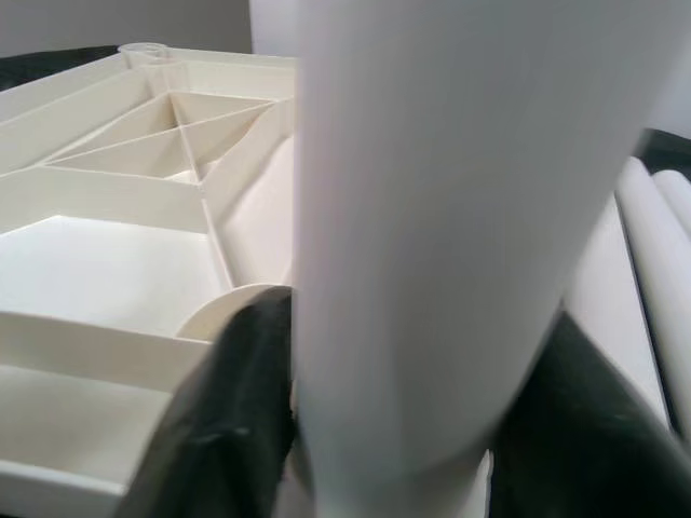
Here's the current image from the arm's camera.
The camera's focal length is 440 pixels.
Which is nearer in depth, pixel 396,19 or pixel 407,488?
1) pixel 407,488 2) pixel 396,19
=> 2
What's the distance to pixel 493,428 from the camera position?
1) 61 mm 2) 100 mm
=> 1
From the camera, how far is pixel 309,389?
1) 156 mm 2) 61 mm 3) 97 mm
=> 2
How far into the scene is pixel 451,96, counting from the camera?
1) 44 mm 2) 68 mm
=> 1
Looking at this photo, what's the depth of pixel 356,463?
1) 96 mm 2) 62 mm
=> 2
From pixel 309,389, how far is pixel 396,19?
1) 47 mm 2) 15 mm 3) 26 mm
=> 1
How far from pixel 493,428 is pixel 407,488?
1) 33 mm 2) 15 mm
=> 2
